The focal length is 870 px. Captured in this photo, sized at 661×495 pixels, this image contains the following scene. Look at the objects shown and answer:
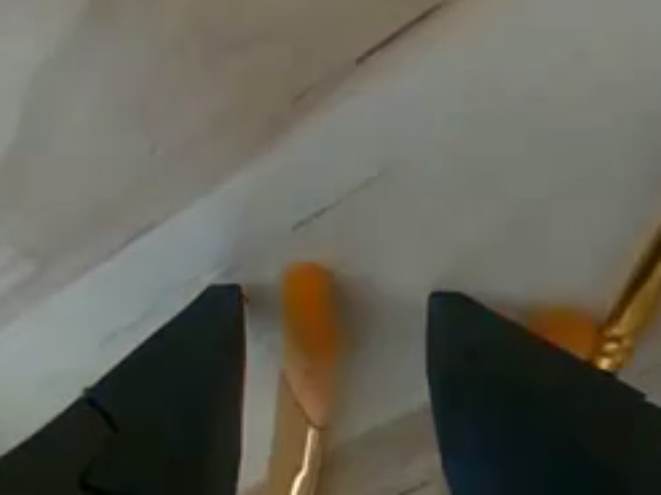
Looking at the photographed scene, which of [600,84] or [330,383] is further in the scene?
[330,383]

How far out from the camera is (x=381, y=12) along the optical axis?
85mm

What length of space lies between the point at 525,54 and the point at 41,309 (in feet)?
0.226

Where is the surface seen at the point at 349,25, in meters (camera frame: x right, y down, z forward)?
(0.002, -0.022, 0.086)

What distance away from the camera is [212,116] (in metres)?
0.093

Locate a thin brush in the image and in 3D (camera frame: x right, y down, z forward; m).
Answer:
(301, 386), at (-0.004, 0.018, 0.118)

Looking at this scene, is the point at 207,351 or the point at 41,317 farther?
the point at 41,317

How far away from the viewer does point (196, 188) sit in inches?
3.91

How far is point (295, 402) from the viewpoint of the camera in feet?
0.395

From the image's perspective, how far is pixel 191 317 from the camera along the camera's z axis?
0.097 m

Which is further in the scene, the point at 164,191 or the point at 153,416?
the point at 164,191

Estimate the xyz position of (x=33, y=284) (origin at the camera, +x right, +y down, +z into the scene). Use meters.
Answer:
(-0.039, 0.005, 0.110)

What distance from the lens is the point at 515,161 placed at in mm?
95

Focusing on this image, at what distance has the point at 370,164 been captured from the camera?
0.096m

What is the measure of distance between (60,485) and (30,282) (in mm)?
54

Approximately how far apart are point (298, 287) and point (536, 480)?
0.130 feet

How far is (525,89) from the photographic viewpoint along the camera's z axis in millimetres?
89
